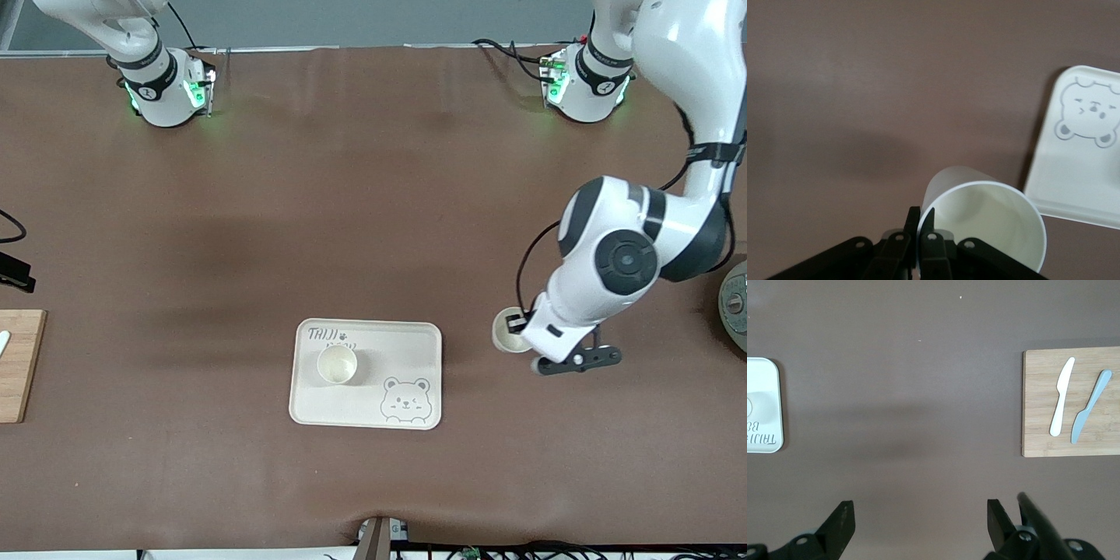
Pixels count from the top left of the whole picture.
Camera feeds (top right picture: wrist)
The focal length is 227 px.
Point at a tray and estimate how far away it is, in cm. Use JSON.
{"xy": [1073, 175], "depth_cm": 33.6}
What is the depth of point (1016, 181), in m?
0.344
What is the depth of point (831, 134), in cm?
33.2
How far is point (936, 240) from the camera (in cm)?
11.6
